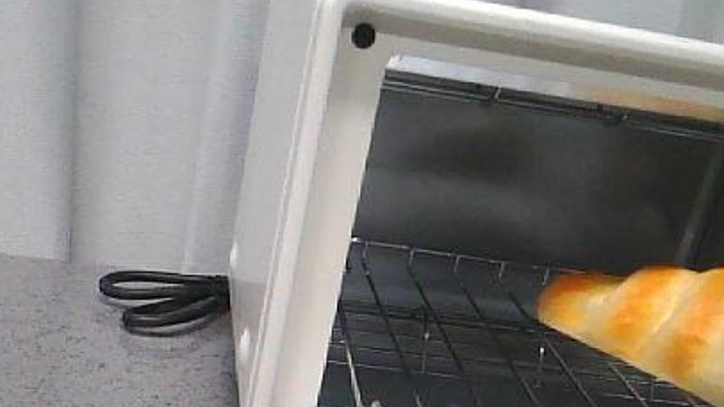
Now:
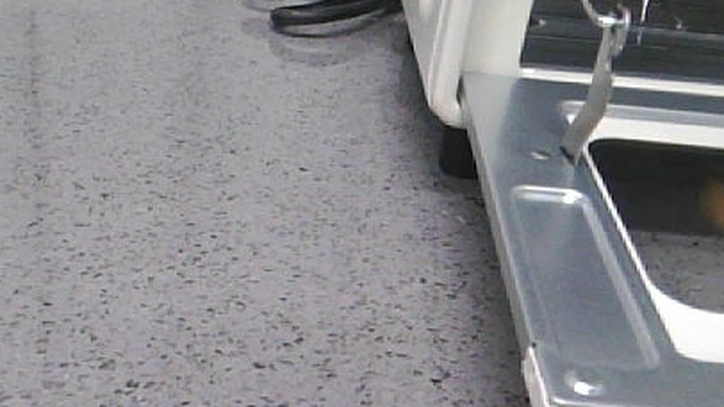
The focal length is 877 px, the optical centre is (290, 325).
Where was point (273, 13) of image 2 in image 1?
[125, 314]
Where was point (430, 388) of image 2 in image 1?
out of view
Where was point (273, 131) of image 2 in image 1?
out of view
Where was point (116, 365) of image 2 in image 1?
out of view
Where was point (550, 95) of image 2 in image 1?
out of view
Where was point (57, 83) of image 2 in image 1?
out of view
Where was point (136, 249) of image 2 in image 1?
out of view
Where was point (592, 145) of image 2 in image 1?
out of view
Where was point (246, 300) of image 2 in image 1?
out of view
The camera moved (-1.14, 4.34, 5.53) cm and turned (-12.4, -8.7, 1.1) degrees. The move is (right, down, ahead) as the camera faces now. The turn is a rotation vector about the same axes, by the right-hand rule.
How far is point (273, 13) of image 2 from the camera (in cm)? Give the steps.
Match in image 1: (125, 314)
Lens distortion: small
Without the rotation = (125, 314) rotated by (12.4, 8.7, -1.1) degrees = (256, 124)
Shift in y = 124 - 13 = 111 px
Pixels from centre = 124 - 325 = -201 px
Depth = (focal length * move down - pixels from centre * move ahead) / shift = (877 * 4.34 - (-201) * 5.53) / 111 = (3806.18 - (-1111.53)) / 111 = 4917.71 / 111 = 44.3 cm
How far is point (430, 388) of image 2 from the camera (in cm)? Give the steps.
Match in image 1: out of view, so can't triangulate
Estimated depth ≈ 21.9 cm
